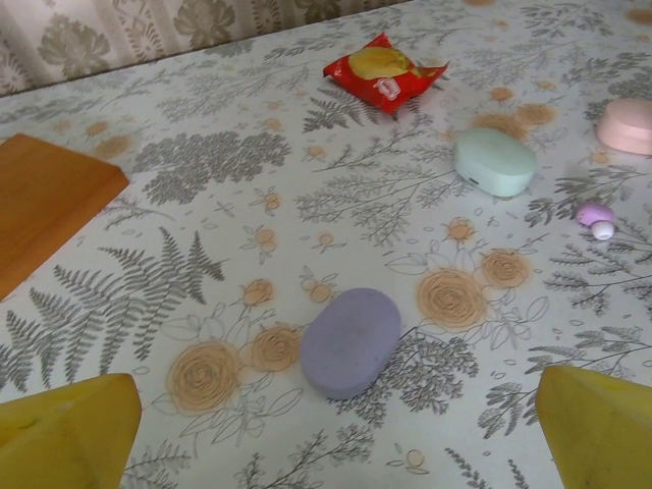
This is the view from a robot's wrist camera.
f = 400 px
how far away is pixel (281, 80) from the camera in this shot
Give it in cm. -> I'd estimate 40.0 cm.
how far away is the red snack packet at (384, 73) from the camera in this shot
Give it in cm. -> I'd estimate 34.7 cm.
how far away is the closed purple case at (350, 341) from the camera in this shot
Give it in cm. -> I'd estimate 19.5 cm.
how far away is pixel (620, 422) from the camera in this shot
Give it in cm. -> I'd estimate 6.9 cm.
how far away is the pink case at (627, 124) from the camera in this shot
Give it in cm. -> I'd estimate 28.9 cm.
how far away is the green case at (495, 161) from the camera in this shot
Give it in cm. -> I'd estimate 27.1 cm.
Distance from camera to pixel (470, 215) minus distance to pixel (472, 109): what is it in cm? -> I'd say -7.6 cm.
